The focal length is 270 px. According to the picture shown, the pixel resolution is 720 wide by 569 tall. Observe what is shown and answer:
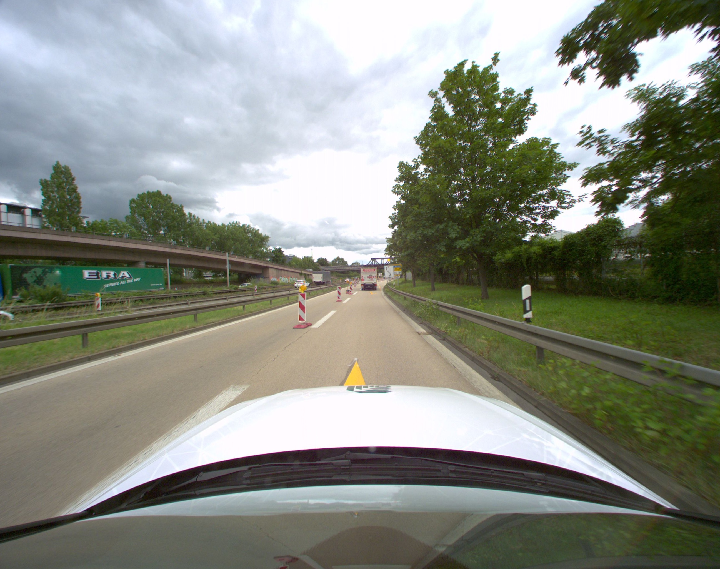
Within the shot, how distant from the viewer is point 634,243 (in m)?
10.2

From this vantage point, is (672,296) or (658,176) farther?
(672,296)

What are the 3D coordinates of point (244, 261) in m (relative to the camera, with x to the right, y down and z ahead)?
(-27.15, -4.80, 60.44)

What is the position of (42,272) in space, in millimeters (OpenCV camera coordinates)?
(-27701, -870, 23170)

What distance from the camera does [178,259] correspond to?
47.5m

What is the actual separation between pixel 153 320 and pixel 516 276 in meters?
20.7

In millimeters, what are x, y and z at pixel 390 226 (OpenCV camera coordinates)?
(1448, -3150, 15335)

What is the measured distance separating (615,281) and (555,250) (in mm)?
3366

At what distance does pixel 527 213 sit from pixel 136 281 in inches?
1528

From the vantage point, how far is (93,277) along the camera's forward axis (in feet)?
88.2

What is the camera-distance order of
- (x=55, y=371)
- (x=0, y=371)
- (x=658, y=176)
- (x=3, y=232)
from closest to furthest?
(x=658, y=176), (x=0, y=371), (x=55, y=371), (x=3, y=232)

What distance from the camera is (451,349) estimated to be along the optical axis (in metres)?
6.22

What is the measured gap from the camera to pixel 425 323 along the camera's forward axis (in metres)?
9.84

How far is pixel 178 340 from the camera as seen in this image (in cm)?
767

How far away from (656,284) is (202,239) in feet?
251

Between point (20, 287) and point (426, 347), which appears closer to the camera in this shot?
point (426, 347)

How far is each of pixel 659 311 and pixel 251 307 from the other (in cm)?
1698

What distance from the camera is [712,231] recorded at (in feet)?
26.1

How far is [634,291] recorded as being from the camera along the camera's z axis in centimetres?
1050

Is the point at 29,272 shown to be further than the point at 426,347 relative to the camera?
Yes

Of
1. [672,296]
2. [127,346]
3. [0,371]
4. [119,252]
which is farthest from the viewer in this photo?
[119,252]

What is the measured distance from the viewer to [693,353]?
4.50 m

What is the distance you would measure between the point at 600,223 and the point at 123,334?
18.3 metres
